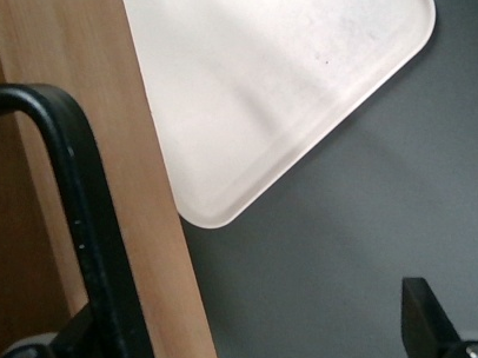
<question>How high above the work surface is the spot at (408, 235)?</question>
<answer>Its height is 0 millimetres.</answer>
